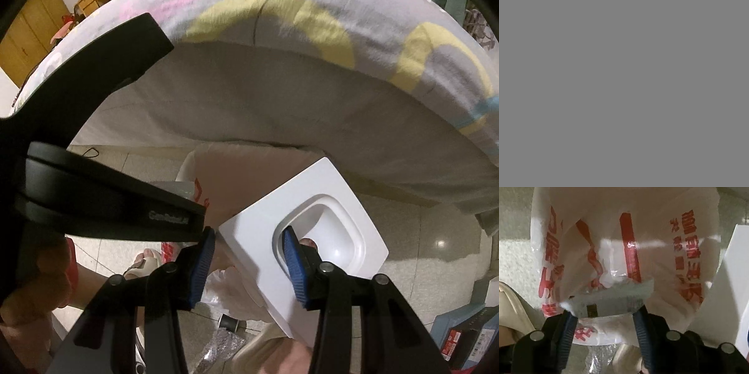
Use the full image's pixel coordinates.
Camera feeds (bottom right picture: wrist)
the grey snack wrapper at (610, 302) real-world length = 49 millimeters.
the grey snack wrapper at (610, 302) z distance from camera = 101 millimeters.
